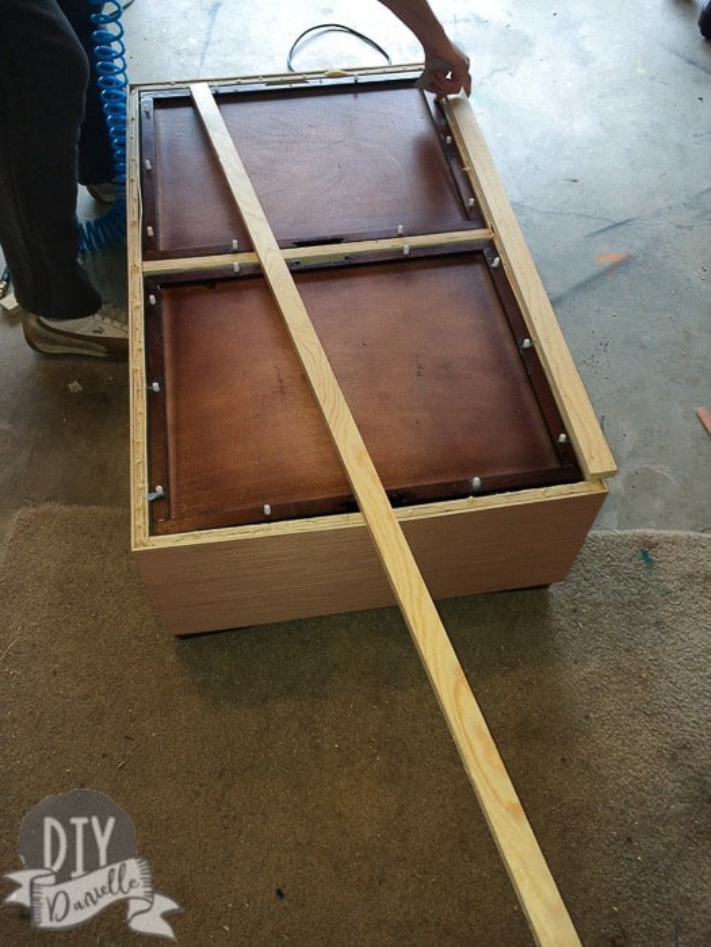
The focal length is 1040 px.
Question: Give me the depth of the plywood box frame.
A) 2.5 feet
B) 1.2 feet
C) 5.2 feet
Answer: C) 5.2 feet

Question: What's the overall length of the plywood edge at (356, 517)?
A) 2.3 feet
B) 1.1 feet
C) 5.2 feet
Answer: A) 2.3 feet

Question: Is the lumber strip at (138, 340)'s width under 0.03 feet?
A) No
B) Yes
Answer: A) No

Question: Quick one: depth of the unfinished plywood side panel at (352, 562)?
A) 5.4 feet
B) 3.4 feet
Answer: A) 5.4 feet

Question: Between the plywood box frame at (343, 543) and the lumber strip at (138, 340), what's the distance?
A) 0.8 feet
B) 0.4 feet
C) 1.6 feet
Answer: C) 1.6 feet

